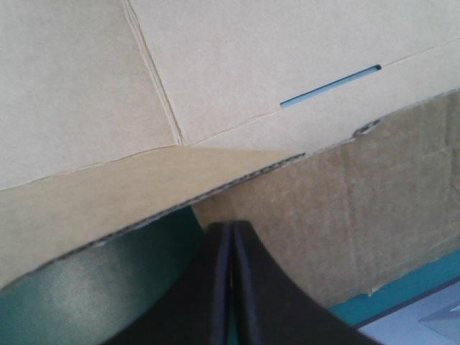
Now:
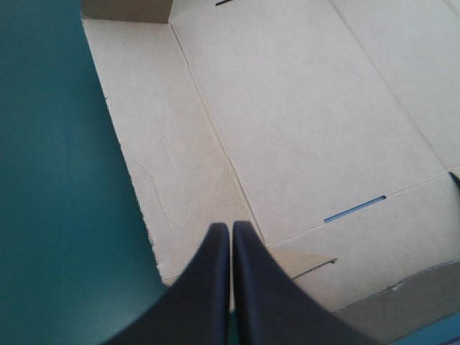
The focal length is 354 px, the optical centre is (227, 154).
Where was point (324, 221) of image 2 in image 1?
[281, 105]
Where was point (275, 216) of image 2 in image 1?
[201, 98]
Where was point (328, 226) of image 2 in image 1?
[286, 111]
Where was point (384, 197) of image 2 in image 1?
[379, 67]
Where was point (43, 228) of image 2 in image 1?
out of view
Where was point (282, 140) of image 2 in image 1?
out of view
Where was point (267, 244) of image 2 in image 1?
[185, 144]
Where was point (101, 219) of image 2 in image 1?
out of view
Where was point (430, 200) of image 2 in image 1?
[449, 70]
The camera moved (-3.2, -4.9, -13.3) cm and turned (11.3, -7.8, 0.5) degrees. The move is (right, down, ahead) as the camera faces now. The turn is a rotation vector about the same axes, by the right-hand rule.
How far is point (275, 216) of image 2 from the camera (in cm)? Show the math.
Match in image 1: (201, 98)
Lens distortion: small
Without the rotation = (201, 98) rotated by (-11.3, 7.8, -0.5) degrees = (249, 168)
Parallax in y = 168 − 216 = -48 px
Pixels from centre = 168 − 154 = 14 px
Depth = (focal length × move down − pixels from centre × move ahead) / parallax = (354 × (-4.9) − 14 × (-13.3)) / (-48) = (-1734.6 − (-186.2)) / (-48) = -1548.4 / (-48) = 32.3 cm
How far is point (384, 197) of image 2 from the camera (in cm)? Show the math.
Match in image 1: (379, 67)
Lens distortion: small
Without the rotation = (379, 67) rotated by (-11.3, 7.8, -0.5) degrees = (434, 134)
Parallax in y = 134 − 197 = -63 px
Pixels from centre = 134 − 154 = -20 px
Depth = (focal length × move down − pixels from centre × move ahead) / parallax = (354 × (-4.9) − (-20) × (-13.3)) / (-63) = (-1734.6 − 266) / (-63) = -2000.6 / (-63) = 31.8 cm
